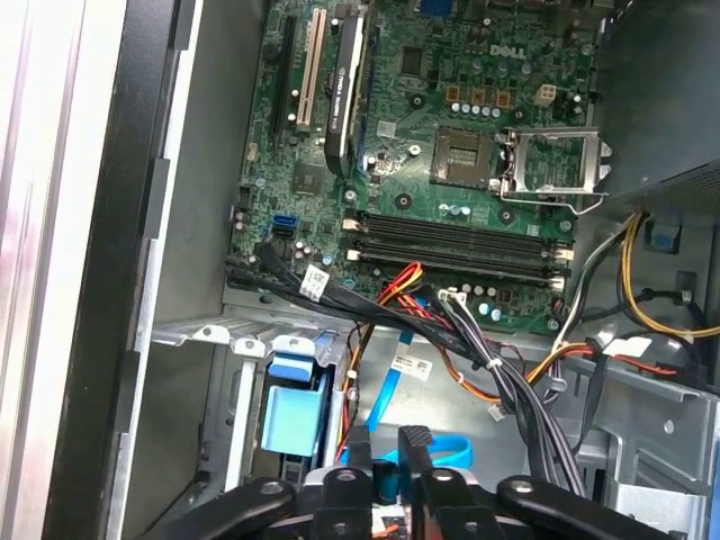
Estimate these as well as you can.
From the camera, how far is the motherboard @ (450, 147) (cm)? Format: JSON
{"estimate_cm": 32.2}
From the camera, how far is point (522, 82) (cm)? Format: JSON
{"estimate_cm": 32.3}
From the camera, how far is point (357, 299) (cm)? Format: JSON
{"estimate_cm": 24.8}
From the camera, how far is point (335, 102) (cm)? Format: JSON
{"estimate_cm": 25.7}
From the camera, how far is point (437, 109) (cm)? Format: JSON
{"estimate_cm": 32.5}
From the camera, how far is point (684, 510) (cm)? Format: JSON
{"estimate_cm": 17.2}
